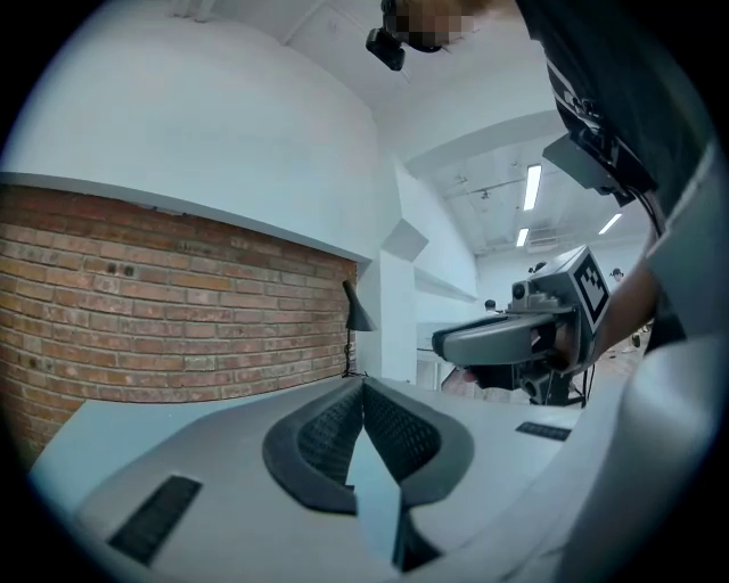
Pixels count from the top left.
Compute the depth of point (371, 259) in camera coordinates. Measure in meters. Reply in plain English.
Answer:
The z-distance from the camera to point (371, 259) is 0.964 meters.
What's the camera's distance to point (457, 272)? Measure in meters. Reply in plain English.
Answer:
The camera is separated from point (457, 272) by 2.605 meters.
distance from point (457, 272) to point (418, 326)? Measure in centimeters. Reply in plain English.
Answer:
The estimated distance from point (418, 326) to point (457, 272) is 167.1 centimeters.
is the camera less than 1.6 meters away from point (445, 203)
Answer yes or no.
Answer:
no
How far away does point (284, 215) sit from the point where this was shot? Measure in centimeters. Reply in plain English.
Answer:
The range from the camera to point (284, 215) is 59.1 centimeters.
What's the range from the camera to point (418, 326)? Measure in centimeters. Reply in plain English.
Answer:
From where the picture was taken, point (418, 326) is about 148.1 centimeters away.
